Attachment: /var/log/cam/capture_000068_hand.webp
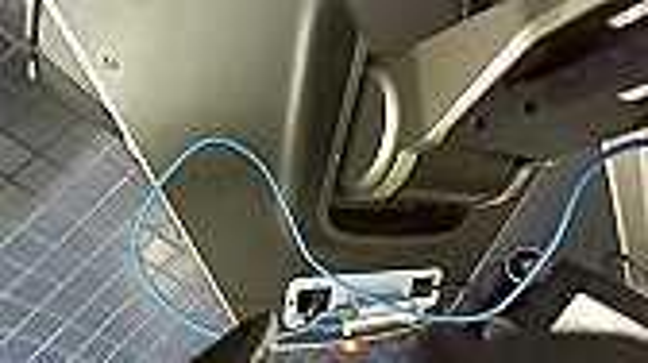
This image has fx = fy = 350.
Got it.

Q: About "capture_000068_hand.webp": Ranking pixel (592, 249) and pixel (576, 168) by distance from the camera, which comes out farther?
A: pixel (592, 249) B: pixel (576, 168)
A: A: pixel (592, 249)
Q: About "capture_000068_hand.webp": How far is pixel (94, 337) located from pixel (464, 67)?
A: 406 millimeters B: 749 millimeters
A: B: 749 millimeters
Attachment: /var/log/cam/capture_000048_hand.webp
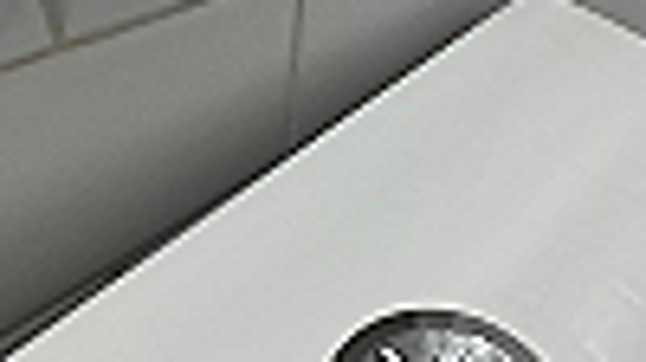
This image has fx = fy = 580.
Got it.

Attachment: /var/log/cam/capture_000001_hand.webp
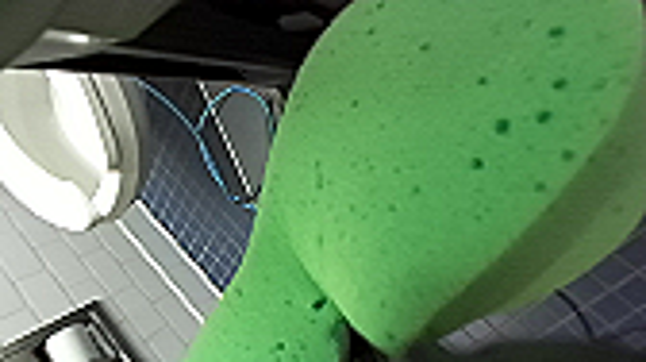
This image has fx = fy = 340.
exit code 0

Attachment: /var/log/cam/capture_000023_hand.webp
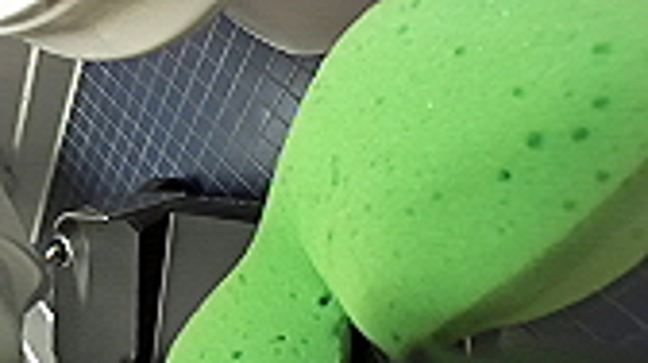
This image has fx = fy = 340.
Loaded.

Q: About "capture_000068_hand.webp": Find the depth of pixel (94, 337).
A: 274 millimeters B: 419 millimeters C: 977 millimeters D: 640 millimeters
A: D: 640 millimeters
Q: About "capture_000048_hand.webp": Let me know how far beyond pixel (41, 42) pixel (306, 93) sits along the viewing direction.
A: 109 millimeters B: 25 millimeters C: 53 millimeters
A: A: 109 millimeters
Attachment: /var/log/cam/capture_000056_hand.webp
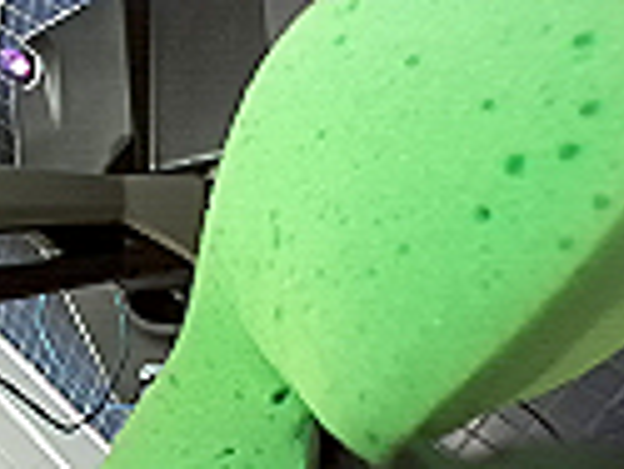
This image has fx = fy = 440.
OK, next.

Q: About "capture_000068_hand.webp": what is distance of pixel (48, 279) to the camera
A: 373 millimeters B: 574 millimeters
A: B: 574 millimeters
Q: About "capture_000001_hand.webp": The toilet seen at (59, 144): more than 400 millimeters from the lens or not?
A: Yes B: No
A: A: Yes
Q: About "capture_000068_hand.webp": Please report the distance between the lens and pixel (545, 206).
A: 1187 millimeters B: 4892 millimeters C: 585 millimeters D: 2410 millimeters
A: A: 1187 millimeters
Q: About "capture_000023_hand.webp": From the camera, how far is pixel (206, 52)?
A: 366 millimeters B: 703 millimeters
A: B: 703 millimeters
